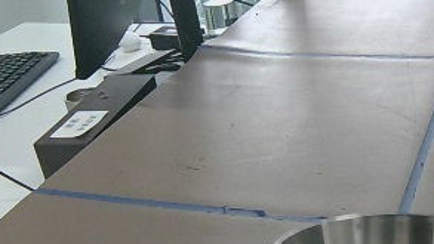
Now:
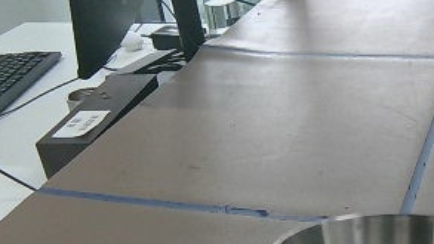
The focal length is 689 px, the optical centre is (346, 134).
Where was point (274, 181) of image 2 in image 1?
[272, 181]
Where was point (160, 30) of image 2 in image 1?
[159, 30]
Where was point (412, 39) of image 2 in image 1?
[410, 39]
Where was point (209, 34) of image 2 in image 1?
[208, 35]
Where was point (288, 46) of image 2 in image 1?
[286, 47]
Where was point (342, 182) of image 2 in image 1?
[340, 182]
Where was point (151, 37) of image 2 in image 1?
[150, 37]
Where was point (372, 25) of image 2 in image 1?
[370, 26]
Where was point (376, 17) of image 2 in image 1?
[375, 17]
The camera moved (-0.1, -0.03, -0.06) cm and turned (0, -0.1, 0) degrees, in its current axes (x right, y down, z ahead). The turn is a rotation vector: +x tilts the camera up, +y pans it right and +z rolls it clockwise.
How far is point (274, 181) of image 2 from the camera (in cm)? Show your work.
In image 1: (272, 181)
Lens distortion: small
Corrected for the turn = (272, 181) rotated by (0, 0.1, 0) degrees = (273, 181)
Shift in x = 273 - 274 = -1 px, too small to triangulate
Depth by eye ≈ 71.8 cm
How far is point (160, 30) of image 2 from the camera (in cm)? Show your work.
In image 1: (159, 30)
Lens distortion: small
Corrected for the turn = (159, 30) rotated by (0, 0.1, 0) degrees = (160, 30)
Shift in x = 160 - 160 = 0 px, too small to triangulate
Depth by eye ≈ 131.6 cm
